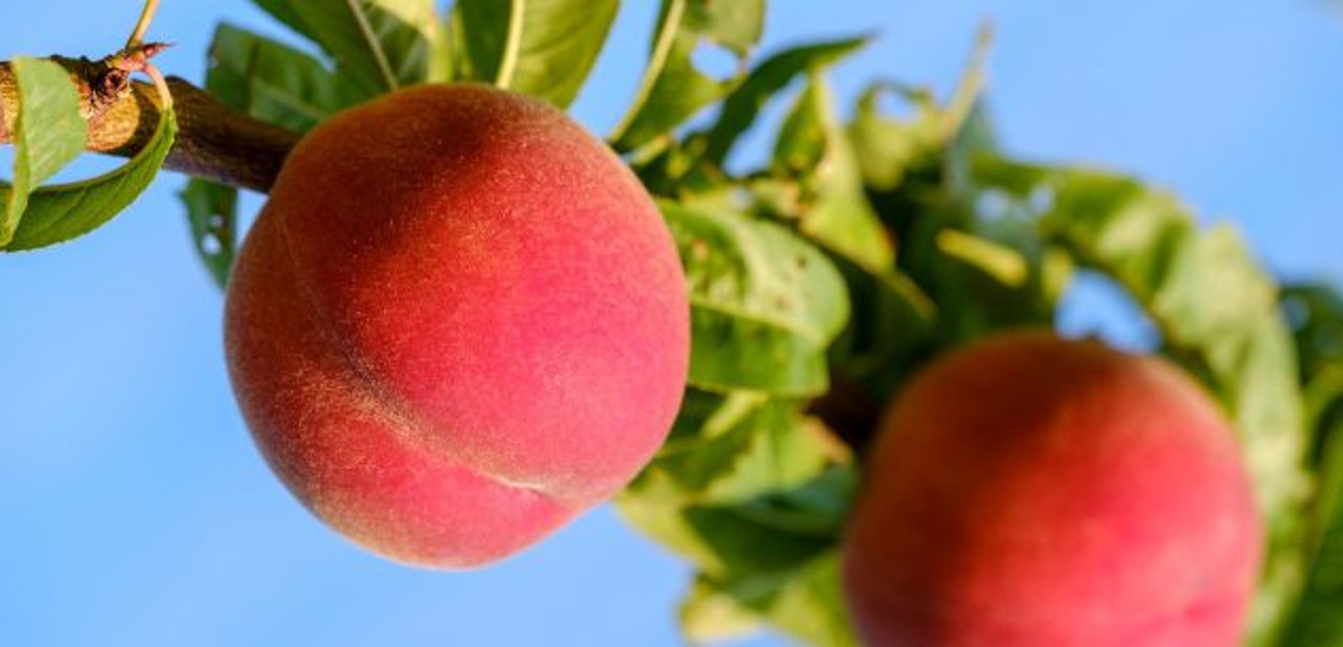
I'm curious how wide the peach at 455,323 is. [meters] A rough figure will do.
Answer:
To grasp the peach at 455,323, the gripper must open about 0.07 m.
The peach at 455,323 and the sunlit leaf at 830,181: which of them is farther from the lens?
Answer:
Of the peach at 455,323 and the sunlit leaf at 830,181, the more distant from the viewpoint is the sunlit leaf.
